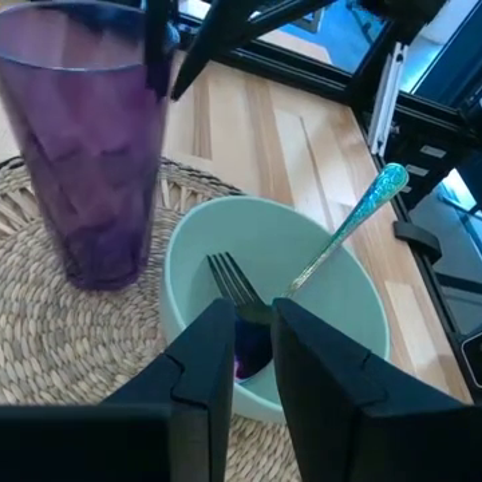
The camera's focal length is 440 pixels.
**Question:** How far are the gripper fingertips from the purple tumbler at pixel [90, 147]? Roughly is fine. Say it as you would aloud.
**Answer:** Fourteen centimetres.

